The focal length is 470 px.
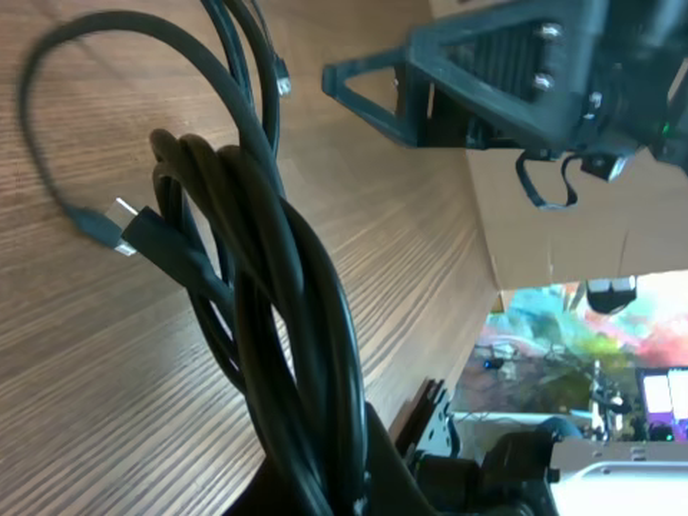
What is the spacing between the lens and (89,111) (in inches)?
10.19

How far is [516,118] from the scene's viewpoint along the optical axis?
0.684 ft

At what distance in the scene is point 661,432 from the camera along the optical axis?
1888 millimetres

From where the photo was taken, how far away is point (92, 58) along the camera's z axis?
0.264 meters

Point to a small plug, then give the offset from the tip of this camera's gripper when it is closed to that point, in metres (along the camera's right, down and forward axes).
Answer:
(108, 227), offset (-0.131, -0.051, 0.164)

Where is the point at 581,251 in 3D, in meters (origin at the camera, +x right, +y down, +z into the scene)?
(0.429, -0.012, 0.843)

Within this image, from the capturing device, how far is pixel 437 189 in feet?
2.332

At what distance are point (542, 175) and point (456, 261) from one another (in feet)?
0.787

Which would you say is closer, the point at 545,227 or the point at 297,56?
the point at 297,56

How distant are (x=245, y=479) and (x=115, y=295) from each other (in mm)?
159

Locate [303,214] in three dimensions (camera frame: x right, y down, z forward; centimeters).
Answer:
(-3.7, -3.9, 41.6)

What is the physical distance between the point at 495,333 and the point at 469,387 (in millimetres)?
351

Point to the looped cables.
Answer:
[287, 300]

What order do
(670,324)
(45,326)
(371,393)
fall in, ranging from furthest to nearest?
(670,324) > (371,393) > (45,326)

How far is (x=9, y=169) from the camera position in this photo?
22.1cm

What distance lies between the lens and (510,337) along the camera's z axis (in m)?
2.458

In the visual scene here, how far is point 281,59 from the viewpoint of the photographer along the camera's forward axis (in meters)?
0.415

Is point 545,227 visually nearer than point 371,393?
No

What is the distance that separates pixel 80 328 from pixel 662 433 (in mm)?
2288
